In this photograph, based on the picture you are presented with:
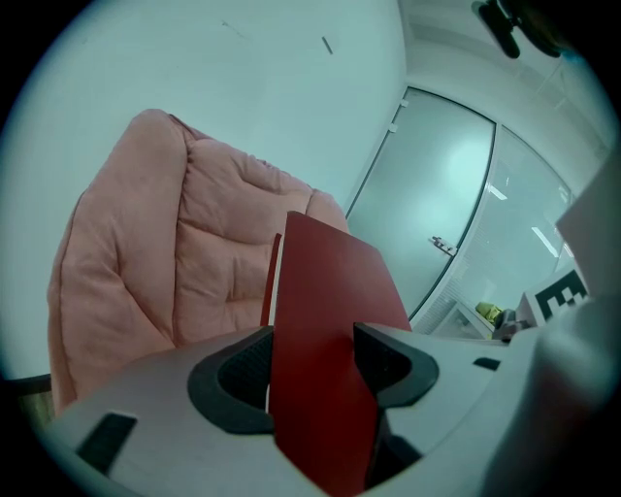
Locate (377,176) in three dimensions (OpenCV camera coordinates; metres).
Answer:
(0.525, -0.595, 1.049)

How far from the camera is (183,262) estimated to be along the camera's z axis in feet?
0.702

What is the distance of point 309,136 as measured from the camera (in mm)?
492

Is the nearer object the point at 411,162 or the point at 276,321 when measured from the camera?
the point at 276,321

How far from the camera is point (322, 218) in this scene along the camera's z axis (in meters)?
0.481

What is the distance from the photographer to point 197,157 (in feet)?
0.695

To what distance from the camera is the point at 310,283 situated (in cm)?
10.7

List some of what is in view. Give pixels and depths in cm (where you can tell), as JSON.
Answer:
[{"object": "glass door", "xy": [446, 195]}, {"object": "book", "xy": [325, 291], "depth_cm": 10.9}]

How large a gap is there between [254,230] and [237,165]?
152 mm

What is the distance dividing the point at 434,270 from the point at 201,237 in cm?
129.9

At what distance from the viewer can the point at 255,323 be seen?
1.034ft

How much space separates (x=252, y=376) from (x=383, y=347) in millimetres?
67

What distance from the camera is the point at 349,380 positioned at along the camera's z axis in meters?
0.075

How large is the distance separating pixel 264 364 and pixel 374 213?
3.915 feet

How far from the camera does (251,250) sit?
35.0cm

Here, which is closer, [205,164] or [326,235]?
[326,235]

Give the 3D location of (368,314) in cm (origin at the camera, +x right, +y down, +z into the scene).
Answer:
(4.6, 5.4, 11.1)

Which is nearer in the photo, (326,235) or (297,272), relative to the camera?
(297,272)
